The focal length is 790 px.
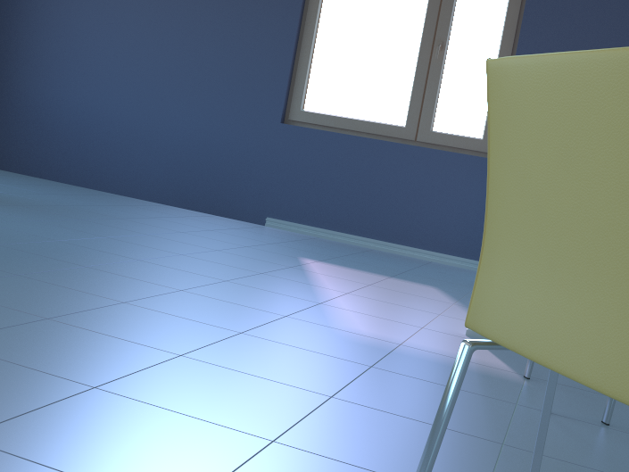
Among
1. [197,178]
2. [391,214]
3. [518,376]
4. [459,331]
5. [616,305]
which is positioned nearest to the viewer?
[616,305]

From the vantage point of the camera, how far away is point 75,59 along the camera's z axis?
589cm

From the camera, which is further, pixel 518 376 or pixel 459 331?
pixel 459 331

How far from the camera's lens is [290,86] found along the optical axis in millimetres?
5417

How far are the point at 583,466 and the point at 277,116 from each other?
13.3 ft

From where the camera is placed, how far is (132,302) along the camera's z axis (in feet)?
7.91

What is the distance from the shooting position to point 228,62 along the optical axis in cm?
549

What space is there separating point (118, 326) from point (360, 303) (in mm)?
1191

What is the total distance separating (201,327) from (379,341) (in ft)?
1.88

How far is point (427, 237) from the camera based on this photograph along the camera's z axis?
5081mm

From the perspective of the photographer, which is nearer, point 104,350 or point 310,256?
point 104,350

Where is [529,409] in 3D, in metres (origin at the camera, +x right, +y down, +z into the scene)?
(0.54, 0.43, 2.00)

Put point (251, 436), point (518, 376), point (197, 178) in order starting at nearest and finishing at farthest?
point (251, 436) < point (518, 376) < point (197, 178)

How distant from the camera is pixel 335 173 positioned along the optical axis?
5267 mm

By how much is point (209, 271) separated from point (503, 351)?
1.21 m

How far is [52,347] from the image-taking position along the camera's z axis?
1.81 m

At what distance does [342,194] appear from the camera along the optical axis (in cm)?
526

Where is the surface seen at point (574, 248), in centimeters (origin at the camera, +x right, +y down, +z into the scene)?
(30, 1, 90)

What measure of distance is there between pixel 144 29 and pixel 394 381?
4.35 metres

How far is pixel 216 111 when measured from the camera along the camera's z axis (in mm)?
5535

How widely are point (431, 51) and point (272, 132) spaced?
120cm

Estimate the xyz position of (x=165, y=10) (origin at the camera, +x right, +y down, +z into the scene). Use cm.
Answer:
(-107, -162, 564)

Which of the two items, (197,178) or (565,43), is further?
(197,178)
